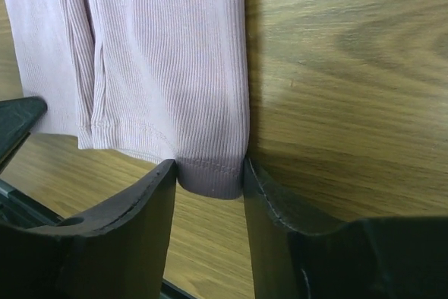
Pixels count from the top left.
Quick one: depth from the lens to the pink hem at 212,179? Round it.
15 centimeters
